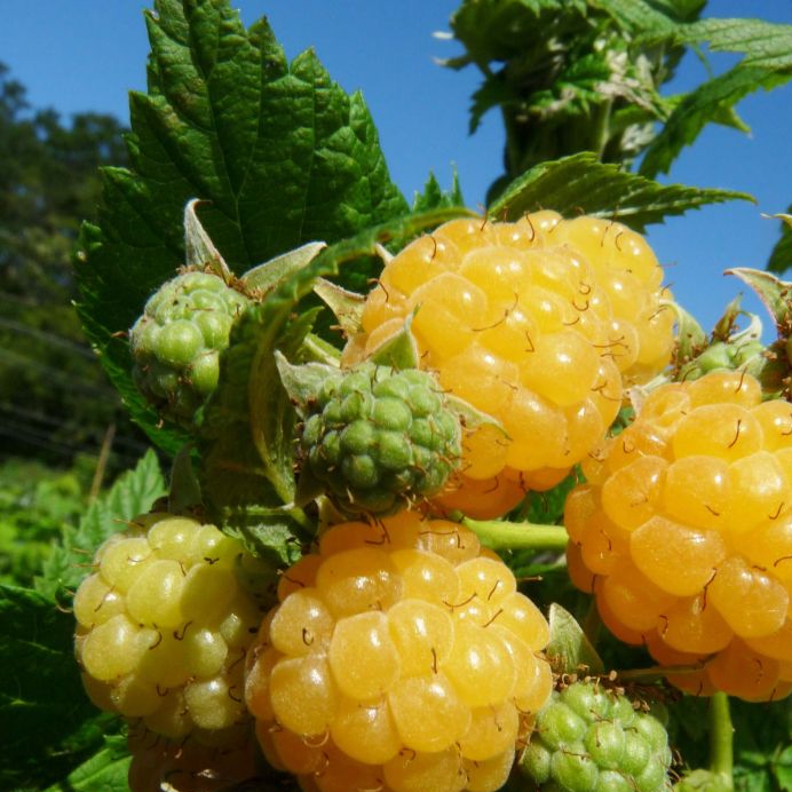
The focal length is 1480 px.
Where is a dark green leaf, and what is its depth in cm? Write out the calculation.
Position in the image: (601, 192)
Endpoints: (505, 190), (750, 199)
Span in pixels = sqrt((750 - 505)^2 + (199 - 190)^2) = 245 px
True span ≈ 1.9 cm
Distance = focal length * true span / span in pixels = 1480 * 1.9 / 245 = 11.5 cm
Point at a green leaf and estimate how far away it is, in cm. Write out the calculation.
Position in the image: (269, 410)
Endpoints: (228, 533), (348, 238)
Span in pixels = sqrt((348 - 228)^2 + (533 - 238)^2) = 318 px
True span ≈ 1.9 cm
Distance = focal length * true span / span in pixels = 1480 * 1.9 / 318 = 8.8 cm
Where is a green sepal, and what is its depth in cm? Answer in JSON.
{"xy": [279, 268], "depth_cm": 9.8}
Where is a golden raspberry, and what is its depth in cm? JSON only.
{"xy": [727, 535], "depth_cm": 9.4}
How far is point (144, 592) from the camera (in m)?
0.093
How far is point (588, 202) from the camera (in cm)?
11.5
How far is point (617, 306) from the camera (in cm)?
10.3
